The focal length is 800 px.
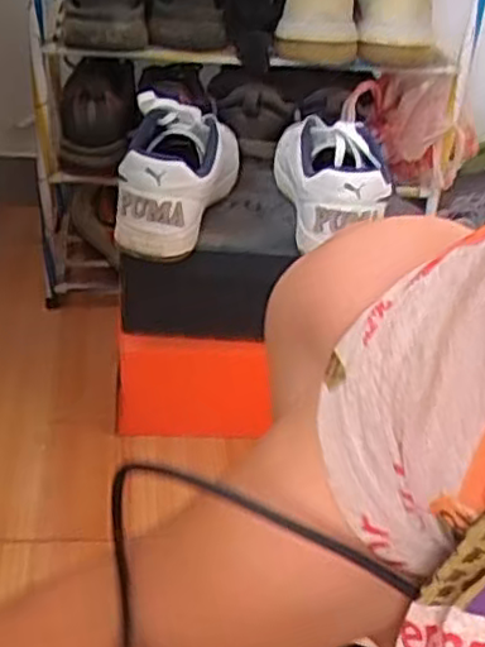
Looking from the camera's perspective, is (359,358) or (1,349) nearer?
(359,358)

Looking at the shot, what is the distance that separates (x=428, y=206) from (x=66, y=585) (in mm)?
839

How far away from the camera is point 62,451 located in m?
0.895

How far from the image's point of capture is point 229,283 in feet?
2.823

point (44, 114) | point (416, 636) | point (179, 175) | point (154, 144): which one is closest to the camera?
point (416, 636)

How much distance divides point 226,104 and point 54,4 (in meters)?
0.282

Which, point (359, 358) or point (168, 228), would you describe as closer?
point (359, 358)

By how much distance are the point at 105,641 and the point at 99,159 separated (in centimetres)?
75.3

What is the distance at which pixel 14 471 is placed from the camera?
2.824ft

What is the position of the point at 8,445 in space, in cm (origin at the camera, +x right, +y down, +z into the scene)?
(-26.2, 13.6, 88.8)

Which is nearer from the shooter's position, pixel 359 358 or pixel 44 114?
pixel 359 358

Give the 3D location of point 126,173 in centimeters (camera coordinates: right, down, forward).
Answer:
(-11.1, -14.3, 76.0)

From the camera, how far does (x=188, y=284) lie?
85.3 cm

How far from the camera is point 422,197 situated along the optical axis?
1088 millimetres

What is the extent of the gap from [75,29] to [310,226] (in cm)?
35.9

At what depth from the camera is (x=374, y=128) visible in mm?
1034

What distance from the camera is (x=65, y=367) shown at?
100.9 centimetres

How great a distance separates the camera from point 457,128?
3.377 feet

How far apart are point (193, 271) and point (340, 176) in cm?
18.3

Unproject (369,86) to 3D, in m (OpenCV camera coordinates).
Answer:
(0.159, -0.300, 1.017)

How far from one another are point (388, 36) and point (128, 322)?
456 mm

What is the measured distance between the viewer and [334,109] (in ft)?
3.417

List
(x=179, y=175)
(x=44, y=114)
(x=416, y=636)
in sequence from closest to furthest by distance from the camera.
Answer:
(x=416, y=636)
(x=179, y=175)
(x=44, y=114)
